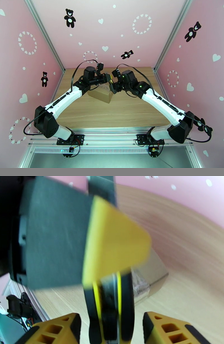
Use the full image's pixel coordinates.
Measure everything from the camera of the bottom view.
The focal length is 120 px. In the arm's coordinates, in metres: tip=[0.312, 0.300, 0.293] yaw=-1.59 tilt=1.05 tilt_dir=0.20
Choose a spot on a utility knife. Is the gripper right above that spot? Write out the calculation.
Utility knife: at (110, 297)
Where the gripper would land: (112, 318)
Offset right in the picture ≈ 0.006 m
Offset up in the picture ≈ 0.014 m
Picture right, in the arm's axes = (cos(yaw), sin(yaw)) = (cos(-1.59), sin(-1.59)) = (-0.019, -1.000)
Picture up, in the arm's axes = (-sin(yaw), cos(yaw)) = (1.000, -0.019)
Move = offset right × picture right + offset up × picture up = 0.006 × (-0.019, -1.000) + 0.014 × (1.000, -0.019) = (0.014, -0.006) m
Goal = tip + move = (0.312, 0.300) + (0.014, -0.006) = (0.326, 0.294) m
Distance to move = √(0.014² + (-0.006)²) = 0.015 m
Lined up (within 0.02 m)? 0.015 < 0.02, so yes
